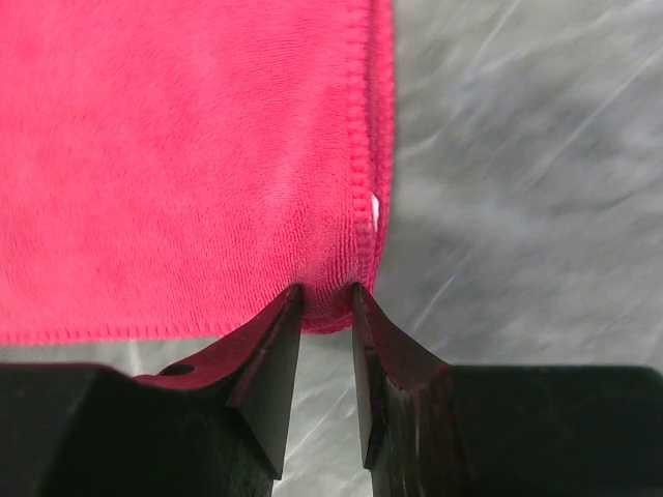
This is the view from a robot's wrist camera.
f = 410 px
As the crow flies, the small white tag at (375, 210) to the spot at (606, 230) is 8.1 cm.
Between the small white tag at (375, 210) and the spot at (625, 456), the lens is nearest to the spot at (625, 456).
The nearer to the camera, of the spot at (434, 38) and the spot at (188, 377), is the spot at (188, 377).
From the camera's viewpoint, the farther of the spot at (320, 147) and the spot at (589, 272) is the spot at (589, 272).
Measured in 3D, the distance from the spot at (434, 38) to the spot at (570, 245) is 8.5 cm.
